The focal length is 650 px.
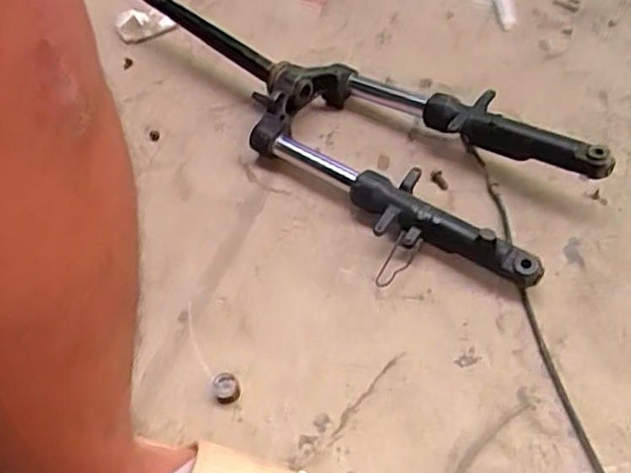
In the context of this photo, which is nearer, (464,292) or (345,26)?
(464,292)

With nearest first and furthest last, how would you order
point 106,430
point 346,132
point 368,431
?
point 106,430 → point 368,431 → point 346,132

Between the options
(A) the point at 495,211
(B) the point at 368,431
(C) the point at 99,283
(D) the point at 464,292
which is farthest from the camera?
(A) the point at 495,211

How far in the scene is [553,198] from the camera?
0.753 m

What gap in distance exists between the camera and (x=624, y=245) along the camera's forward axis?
26.88 inches

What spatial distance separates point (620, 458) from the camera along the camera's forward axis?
54.7cm

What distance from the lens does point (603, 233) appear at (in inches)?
27.46

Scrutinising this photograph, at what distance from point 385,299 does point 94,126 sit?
46.0cm

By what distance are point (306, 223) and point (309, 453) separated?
10.06 inches

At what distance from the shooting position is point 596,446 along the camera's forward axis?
55.3 centimetres

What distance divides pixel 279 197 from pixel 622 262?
378mm

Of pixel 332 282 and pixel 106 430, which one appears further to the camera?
pixel 332 282

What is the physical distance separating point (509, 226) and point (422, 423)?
25.8 cm

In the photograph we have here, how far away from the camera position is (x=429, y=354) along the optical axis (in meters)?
0.617

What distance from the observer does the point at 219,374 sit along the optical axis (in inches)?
24.37

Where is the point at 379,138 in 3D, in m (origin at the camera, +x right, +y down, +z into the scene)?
(0.080, -0.122, 0.803)

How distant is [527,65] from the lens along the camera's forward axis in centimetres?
93.8

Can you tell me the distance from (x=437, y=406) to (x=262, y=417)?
0.521 feet

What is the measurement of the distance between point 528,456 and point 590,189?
331mm

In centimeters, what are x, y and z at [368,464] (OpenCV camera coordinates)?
(4.5, 19.5, 56.1)

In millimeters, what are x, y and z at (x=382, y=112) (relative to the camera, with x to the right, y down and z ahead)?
(86, -159, 832)

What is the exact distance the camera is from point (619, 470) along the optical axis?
21.36 inches

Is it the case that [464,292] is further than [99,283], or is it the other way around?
[464,292]
